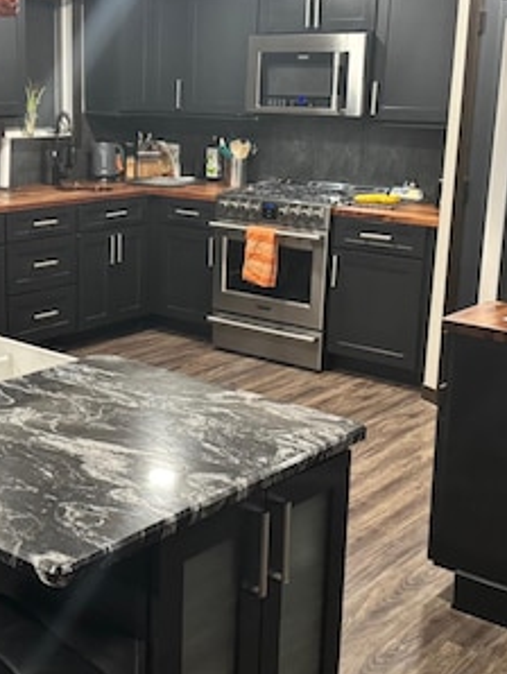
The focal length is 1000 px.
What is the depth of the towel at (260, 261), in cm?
573.4
